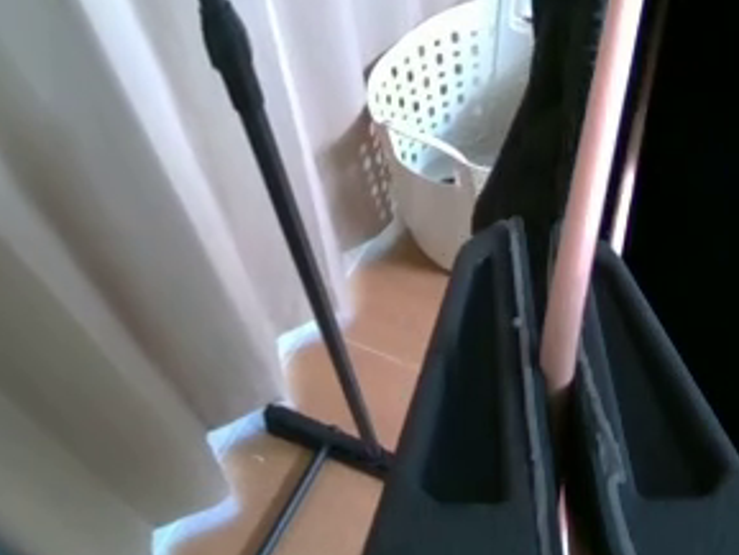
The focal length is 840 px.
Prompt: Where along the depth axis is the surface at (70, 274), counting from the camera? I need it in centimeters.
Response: The surface at (70, 274) sits about 98.1 cm away.

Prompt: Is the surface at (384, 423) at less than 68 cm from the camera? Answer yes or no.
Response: No.

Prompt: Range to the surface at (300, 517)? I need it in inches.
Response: That's 51.1 in.

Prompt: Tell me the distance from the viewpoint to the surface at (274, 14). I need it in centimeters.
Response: Approximately 107.8 cm.

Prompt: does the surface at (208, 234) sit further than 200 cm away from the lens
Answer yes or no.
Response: No.

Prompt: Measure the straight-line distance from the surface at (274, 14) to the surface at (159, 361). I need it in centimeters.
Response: roughly 49.6 cm

